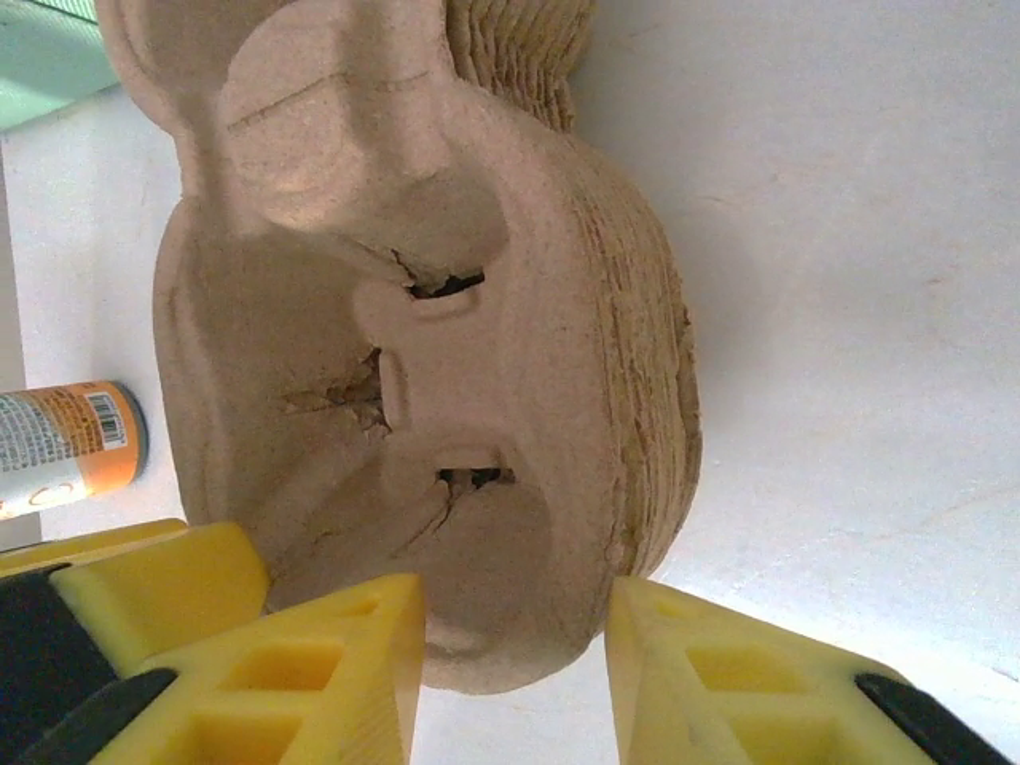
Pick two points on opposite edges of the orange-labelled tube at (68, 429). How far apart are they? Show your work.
Real size ≈ 5.1 cm
Endpoints: (63, 386), (77, 500)
Apparent size = √((77 - 63)² + (500 - 386)²) = 115 px
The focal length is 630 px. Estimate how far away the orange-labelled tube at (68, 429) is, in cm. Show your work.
Distance = focal length · real size / apparent size = 630 · 5.1 / 115 = 27.9 cm
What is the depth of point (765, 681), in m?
0.071
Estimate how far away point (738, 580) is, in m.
0.166
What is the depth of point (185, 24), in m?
0.127
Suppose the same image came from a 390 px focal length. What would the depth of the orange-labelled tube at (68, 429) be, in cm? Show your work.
Distance = focal length · real size / apparent size = 390 · 5.1 / 115 = 17.3 cm
